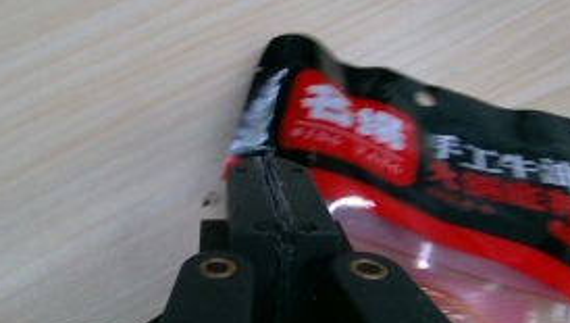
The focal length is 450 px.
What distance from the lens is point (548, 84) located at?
17.5 centimetres

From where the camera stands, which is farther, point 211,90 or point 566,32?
point 566,32

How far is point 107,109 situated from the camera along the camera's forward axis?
15.4 cm

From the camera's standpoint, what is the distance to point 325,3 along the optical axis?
182 mm

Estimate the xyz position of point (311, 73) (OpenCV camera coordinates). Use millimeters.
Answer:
(7, -27, 141)

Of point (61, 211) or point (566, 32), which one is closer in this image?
point (61, 211)

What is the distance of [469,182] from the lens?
14.1 cm

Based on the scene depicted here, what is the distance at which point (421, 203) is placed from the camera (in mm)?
135

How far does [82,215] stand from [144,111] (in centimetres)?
4.2

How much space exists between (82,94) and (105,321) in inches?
3.14

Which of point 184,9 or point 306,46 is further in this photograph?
point 184,9

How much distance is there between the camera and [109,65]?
16.1 cm

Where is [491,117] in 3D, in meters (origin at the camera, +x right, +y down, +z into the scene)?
(0.067, -0.014, 0.157)

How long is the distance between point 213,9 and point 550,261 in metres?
0.140

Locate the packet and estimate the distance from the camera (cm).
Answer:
[450, 188], 13.9 cm

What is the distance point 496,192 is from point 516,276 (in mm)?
24

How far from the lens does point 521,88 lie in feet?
0.569

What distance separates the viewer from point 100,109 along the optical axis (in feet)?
0.503
